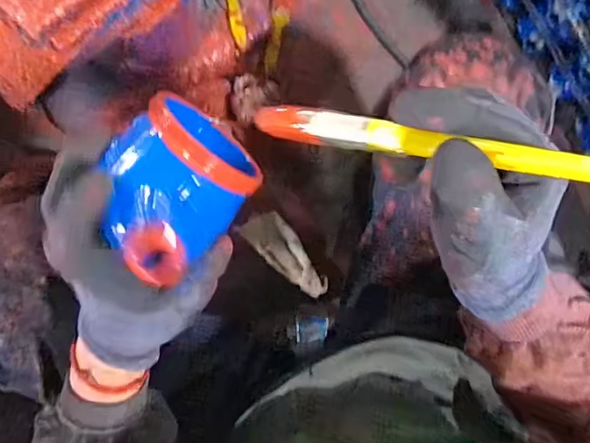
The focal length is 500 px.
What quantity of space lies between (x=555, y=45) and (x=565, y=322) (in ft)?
1.714

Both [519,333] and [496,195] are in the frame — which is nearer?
[496,195]

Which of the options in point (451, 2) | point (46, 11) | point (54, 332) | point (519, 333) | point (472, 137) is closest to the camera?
point (472, 137)

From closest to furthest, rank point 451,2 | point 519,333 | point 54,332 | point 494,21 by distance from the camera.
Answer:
point 519,333 < point 54,332 < point 494,21 < point 451,2

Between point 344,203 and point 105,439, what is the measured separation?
555mm

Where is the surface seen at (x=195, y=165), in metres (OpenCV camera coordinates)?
(-0.055, -0.031, 0.269)

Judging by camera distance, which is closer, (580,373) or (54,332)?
(580,373)

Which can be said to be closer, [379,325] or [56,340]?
[56,340]

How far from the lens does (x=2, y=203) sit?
0.386 m

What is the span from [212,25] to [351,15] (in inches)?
10.03

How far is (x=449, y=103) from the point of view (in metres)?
0.226

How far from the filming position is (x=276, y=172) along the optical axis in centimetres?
84.0

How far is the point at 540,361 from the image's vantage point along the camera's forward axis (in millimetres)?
321

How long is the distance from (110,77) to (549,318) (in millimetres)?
677

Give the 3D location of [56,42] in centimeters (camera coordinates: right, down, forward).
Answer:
(-27.0, -20.2, 53.8)

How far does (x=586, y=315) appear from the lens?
0.323 meters

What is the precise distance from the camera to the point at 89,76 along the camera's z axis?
72.9 cm

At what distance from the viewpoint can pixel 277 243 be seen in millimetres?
842

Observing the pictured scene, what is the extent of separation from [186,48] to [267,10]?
0.154 metres

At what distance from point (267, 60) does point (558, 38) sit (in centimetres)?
43.5

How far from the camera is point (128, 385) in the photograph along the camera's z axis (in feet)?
1.165

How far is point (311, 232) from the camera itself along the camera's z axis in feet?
2.786

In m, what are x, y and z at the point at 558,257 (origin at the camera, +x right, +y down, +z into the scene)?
(0.460, 0.059, 0.929)
